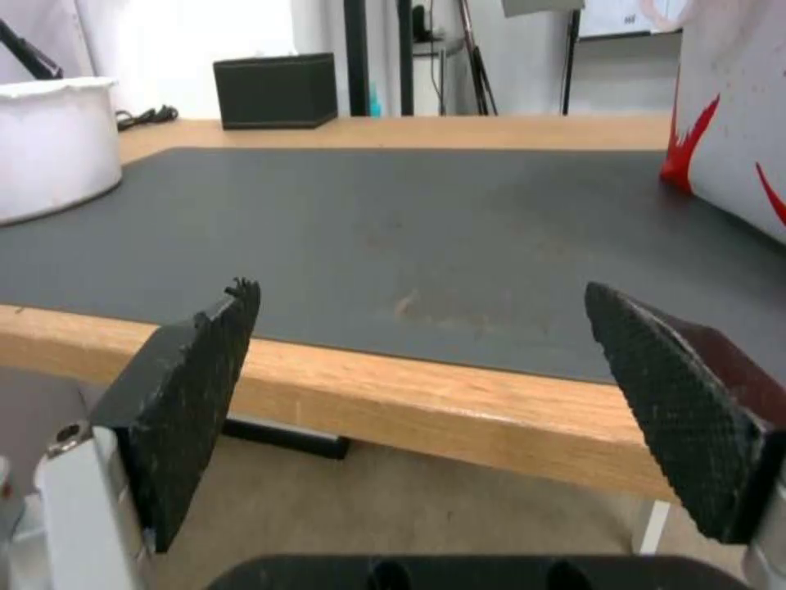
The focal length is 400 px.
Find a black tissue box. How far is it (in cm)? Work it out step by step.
Location: (266, 93)
Edge pixels: (219, 97), (335, 89)
Apparent span = sqrt((335 - 219)^2 + (97 - 89)^2) = 116 px
Physical span ≈ 22.3 cm
Distance from the camera = focal length * physical span / apparent span = 400 * 22.3 / 116 = 76.9 cm
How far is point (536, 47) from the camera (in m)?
2.712
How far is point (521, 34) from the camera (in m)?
2.700
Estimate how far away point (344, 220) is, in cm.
39.9
